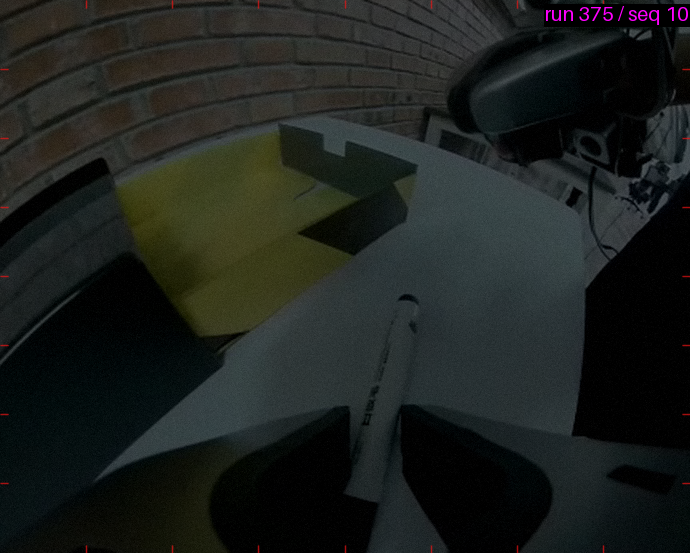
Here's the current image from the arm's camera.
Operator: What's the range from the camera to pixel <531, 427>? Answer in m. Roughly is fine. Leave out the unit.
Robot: 0.09
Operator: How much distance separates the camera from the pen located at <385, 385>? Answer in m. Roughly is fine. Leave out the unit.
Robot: 0.10
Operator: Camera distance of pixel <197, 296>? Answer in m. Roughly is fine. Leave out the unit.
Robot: 0.10
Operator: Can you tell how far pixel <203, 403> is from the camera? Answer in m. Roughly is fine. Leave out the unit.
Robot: 0.11
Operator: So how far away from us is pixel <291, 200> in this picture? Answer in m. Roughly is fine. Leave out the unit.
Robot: 0.23
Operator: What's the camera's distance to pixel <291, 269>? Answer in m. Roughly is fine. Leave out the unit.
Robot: 0.14
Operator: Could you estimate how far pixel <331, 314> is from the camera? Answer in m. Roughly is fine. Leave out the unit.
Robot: 0.15
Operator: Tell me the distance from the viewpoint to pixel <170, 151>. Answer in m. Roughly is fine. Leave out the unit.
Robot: 0.36
